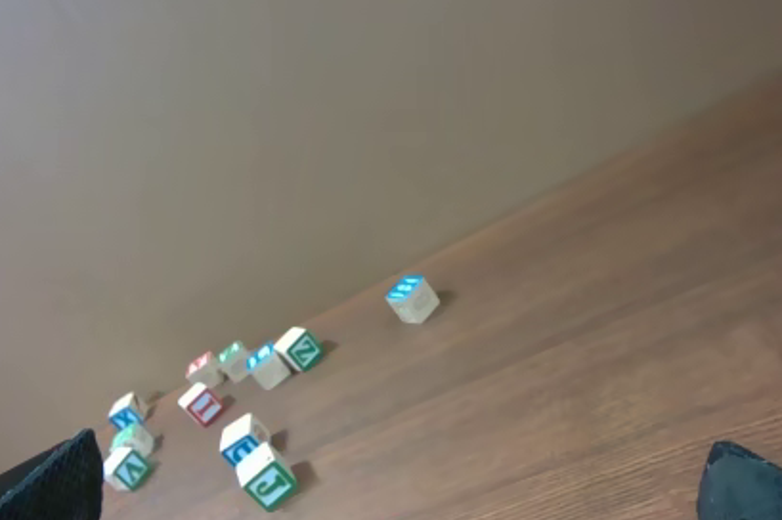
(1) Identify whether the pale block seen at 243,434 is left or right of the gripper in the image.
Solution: Left
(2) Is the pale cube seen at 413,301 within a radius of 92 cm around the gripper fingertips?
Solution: Yes
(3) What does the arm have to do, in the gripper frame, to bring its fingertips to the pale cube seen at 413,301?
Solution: Right: 0.8 cm / down: 19.9 cm / forward: 39.7 cm
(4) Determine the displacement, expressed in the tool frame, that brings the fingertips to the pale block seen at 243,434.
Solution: Left: 12.8 cm / down: 27.4 cm / forward: 31.3 cm
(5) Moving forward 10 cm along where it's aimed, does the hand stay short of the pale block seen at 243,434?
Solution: Yes
